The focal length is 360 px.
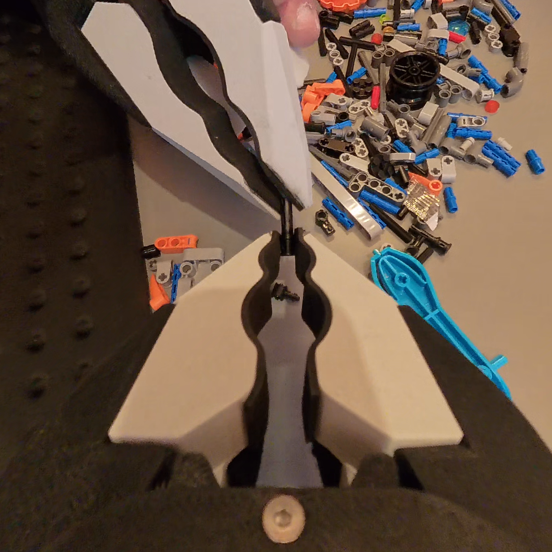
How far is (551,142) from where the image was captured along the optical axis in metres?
0.212

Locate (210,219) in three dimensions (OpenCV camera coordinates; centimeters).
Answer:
(-3.9, -3.4, 22.0)

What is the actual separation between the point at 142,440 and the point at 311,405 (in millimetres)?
33

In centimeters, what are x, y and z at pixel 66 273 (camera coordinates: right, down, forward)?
(-11.0, -0.1, 19.5)

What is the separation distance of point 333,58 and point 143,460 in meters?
0.272

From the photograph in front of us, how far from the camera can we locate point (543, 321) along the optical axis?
17.7 cm

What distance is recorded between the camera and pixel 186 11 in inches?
4.68

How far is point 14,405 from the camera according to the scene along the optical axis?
0.569ft

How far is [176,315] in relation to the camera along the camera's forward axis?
0.300 ft

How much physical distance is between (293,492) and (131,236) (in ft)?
0.615

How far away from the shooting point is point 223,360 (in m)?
0.079

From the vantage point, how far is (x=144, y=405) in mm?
70

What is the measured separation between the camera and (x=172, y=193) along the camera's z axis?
0.230m

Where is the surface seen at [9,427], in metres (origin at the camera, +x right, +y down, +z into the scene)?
(-0.120, 0.069, 0.170)

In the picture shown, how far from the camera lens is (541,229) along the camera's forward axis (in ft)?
0.637
